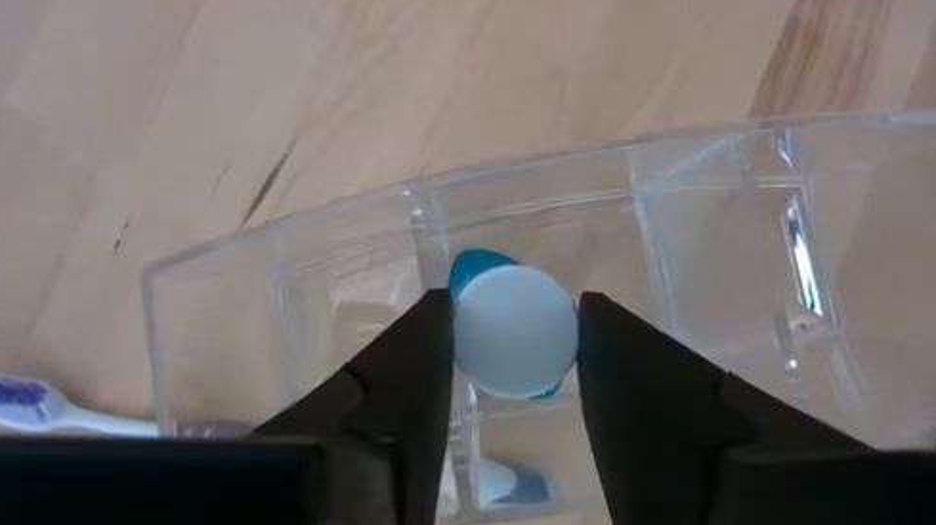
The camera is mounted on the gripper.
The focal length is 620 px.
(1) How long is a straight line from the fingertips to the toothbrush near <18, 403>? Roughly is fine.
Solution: Looks like 0.16 m.
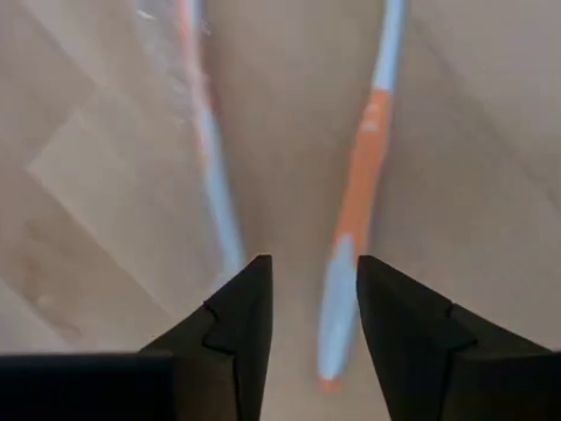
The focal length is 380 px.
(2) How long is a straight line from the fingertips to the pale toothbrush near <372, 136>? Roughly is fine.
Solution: Looks like 0.05 m.
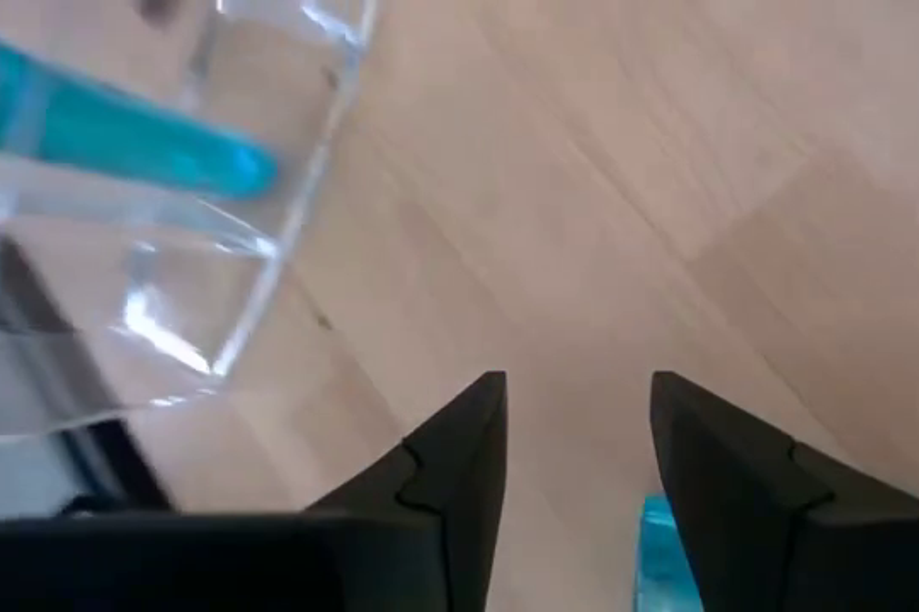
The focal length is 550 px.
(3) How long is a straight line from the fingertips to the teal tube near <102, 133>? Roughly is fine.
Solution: Looks like 0.13 m.
